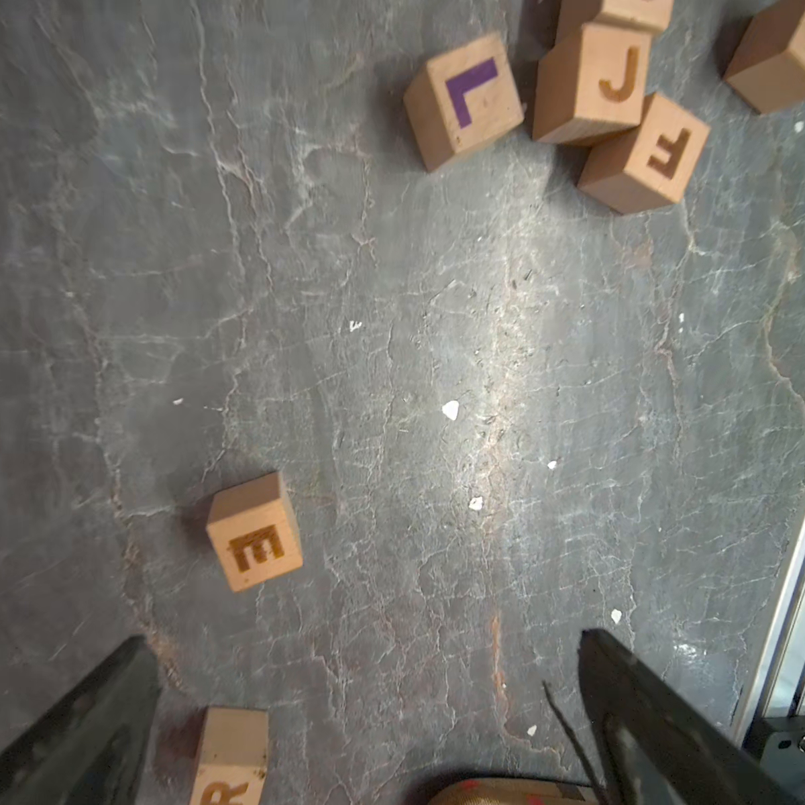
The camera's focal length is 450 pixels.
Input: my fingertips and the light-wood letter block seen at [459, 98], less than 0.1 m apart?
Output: nope
